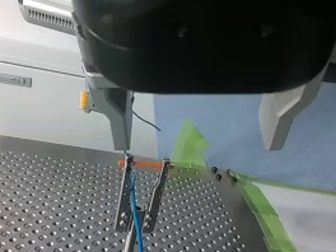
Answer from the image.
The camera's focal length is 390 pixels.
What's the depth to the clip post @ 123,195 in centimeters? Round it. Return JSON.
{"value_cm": 29}

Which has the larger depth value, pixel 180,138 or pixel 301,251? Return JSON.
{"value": "pixel 180,138"}

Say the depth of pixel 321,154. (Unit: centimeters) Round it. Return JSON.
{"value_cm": 93}

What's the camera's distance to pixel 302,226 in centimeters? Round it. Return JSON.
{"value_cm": 60}

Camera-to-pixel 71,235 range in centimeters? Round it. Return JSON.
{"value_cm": 46}

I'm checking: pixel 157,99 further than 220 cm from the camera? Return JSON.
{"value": false}

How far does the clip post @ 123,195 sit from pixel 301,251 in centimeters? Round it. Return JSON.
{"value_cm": 35}

